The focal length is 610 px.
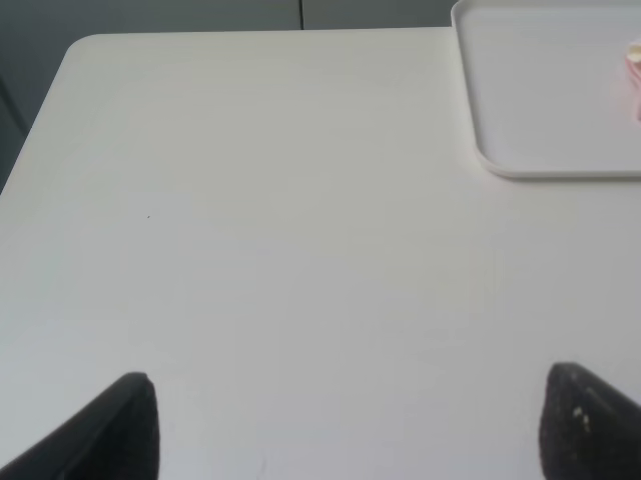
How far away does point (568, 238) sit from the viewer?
1.539 ft

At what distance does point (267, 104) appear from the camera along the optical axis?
57.6 centimetres

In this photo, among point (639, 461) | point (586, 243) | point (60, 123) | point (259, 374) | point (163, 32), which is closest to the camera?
point (639, 461)

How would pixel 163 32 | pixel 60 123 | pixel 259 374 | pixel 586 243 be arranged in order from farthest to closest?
pixel 163 32 > pixel 60 123 > pixel 586 243 > pixel 259 374

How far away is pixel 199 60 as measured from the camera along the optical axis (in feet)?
2.037

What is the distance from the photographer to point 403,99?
57.8 centimetres

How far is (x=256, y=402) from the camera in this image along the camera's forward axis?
0.389 metres

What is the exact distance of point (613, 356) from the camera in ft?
1.331

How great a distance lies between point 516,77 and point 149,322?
410 millimetres

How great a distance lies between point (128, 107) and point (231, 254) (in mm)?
208

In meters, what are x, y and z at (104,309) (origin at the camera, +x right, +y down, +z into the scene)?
(-0.153, 0.052, 0.435)

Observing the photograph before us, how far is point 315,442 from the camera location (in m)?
0.372

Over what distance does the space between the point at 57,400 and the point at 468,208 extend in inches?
12.93

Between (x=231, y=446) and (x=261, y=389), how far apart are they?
0.040m

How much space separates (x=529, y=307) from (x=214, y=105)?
33.5 centimetres

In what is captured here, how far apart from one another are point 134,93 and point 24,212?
163 millimetres

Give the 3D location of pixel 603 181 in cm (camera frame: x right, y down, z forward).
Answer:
(23.3, -4.6, 50.6)

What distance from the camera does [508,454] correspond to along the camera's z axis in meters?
0.366

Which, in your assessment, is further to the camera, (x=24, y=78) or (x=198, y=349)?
(x=24, y=78)

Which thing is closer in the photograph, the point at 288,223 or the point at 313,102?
the point at 288,223

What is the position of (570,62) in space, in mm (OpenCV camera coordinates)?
(246, -172, 605)

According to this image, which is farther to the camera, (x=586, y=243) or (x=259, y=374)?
(x=586, y=243)

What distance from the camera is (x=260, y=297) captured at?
1.441ft
